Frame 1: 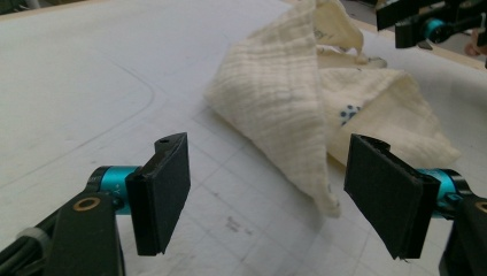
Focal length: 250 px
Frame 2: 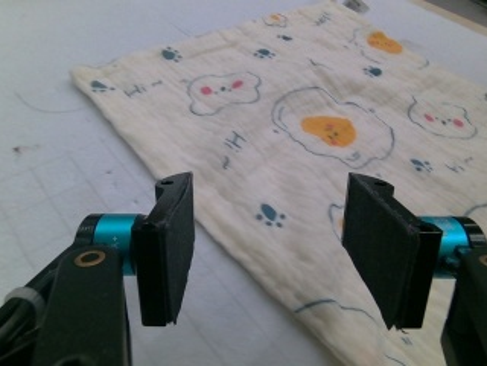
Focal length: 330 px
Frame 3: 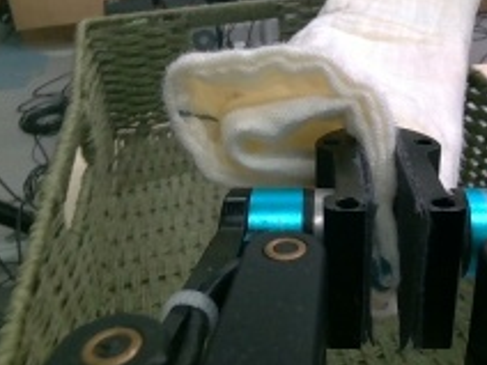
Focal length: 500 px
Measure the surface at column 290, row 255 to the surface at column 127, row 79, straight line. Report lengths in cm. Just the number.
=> 41.9
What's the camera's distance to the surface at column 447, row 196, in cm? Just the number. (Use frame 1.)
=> 7.1
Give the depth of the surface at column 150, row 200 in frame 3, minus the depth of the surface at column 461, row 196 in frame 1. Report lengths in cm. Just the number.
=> 34.1
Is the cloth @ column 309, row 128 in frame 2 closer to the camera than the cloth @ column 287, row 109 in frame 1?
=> No
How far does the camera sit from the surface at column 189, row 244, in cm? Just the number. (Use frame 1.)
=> 13.0
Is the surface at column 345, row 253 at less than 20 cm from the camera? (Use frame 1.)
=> Yes
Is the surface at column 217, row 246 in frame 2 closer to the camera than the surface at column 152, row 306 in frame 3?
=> Yes
